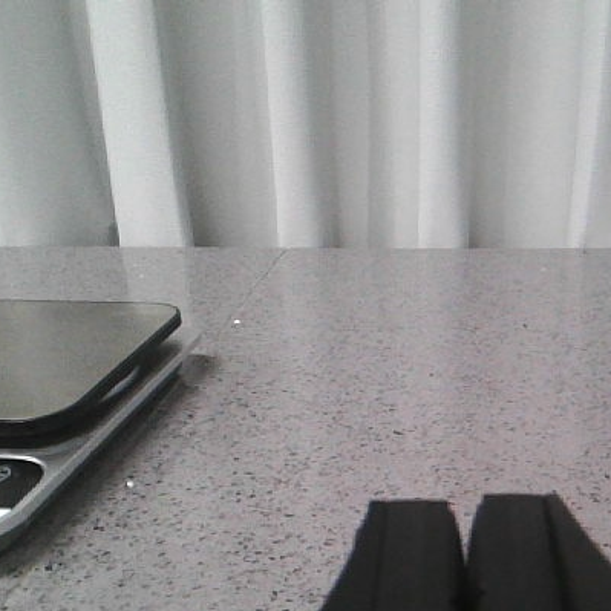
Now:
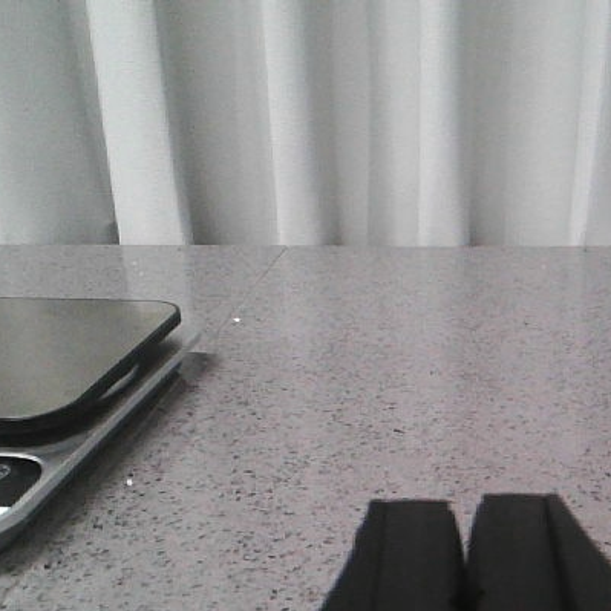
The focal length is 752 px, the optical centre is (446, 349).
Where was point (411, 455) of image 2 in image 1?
[410, 457]
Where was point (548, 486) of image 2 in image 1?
[548, 487]
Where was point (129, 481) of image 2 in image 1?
[130, 483]
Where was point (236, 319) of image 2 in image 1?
[236, 321]
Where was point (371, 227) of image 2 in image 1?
[371, 229]
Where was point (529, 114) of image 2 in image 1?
[528, 116]
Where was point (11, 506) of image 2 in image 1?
[12, 507]
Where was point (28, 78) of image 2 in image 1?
[28, 81]
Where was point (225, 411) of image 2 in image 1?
[226, 413]
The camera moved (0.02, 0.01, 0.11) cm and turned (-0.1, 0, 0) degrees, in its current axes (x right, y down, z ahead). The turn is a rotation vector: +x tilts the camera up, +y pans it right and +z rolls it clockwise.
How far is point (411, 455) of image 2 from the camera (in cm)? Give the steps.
Same point in image 1: (410, 457)
Lens distortion: small
Without the rotation = (410, 457) rotated by (0.1, 0, 0) degrees = (410, 456)
Parallax in x = 410 - 411 = -1 px, too small to triangulate
Depth ≈ 33.5 cm
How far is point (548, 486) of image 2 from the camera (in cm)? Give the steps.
Same point in image 1: (548, 487)
Lens distortion: small
Without the rotation = (548, 487) rotated by (0.1, 0, 0) degrees = (548, 486)
Parallax in x = 548 - 548 = 0 px, too small to triangulate
Depth ≈ 31.3 cm
